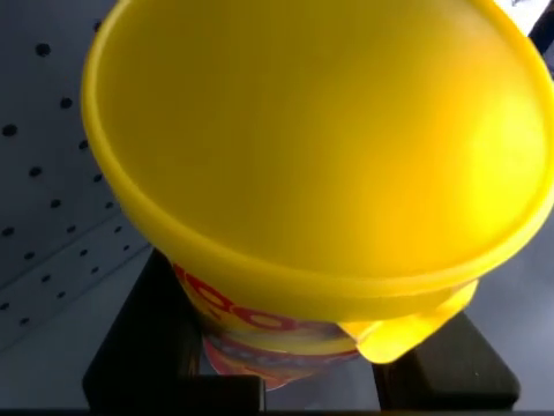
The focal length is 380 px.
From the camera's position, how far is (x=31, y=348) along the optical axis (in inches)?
9.06

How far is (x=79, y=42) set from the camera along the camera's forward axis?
158 millimetres

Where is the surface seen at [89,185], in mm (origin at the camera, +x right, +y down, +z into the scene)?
(-106, -13, 206)

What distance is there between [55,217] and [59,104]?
68mm

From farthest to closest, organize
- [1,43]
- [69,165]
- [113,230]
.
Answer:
[113,230] > [69,165] > [1,43]

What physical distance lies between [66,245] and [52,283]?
30 millimetres

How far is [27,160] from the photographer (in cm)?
17.1

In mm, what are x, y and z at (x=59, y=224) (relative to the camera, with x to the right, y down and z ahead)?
(-125, 10, 207)

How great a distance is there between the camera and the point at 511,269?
0.947ft

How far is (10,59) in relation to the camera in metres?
0.142

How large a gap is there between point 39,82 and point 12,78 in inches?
0.43

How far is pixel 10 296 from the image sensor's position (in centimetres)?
21.0

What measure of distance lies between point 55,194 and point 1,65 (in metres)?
0.073

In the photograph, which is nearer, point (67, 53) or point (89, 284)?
point (67, 53)

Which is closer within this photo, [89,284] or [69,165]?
[69,165]

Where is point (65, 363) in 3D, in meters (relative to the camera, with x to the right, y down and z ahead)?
(-0.134, 0.098, 0.227)

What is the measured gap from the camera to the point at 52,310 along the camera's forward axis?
23.9 centimetres

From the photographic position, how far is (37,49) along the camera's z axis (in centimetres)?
15.0

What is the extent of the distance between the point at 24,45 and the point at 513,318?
0.317 m

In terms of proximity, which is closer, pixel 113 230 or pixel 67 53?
pixel 67 53

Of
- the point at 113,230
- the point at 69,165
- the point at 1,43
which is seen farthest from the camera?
the point at 113,230

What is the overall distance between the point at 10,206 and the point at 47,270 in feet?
0.190

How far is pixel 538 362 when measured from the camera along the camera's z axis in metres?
0.246
